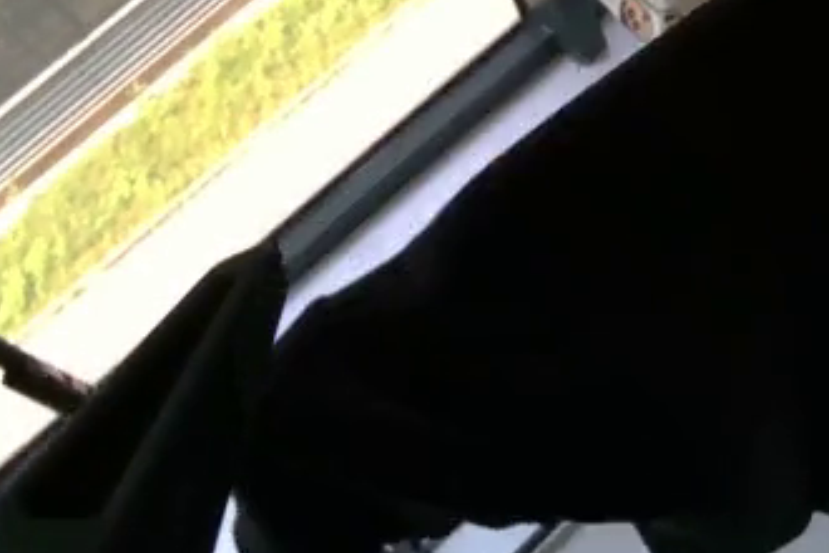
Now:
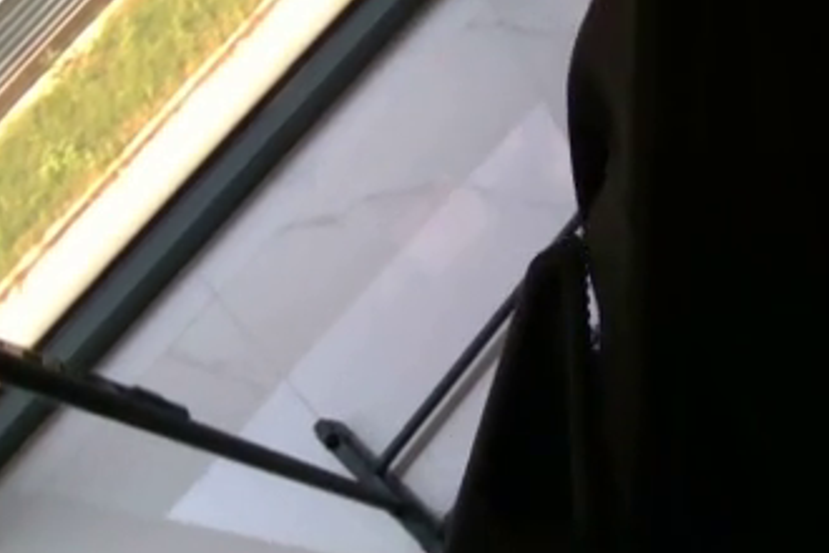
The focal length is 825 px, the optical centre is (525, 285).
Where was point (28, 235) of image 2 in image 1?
[90, 254]
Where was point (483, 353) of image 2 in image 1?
hidden
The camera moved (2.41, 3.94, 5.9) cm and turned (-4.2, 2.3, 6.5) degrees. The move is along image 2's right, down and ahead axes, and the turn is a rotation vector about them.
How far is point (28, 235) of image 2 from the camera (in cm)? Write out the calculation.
Match in image 1: (90, 254)
Lens distortion: small
With the camera's turn undone = (90, 254) rotated by (4.2, -2.3, -6.5) degrees = (41, 245)
Disparity in x = 41 − 28 = 13 px
Pixels from centre = 41 − 525 = -484 px
Depth = (focal length × move right − pixels from centre × move ahead) / disparity = (825 × 2.41 − (-484) × 5.9) / 13 = (1988.25 − (-2855.6)) / 13 = 4843.85 / 13 = 372.6 cm
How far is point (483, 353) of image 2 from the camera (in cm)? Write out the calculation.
Match in image 1: hidden, so can't triangulate
Depth ≈ 104.0 cm
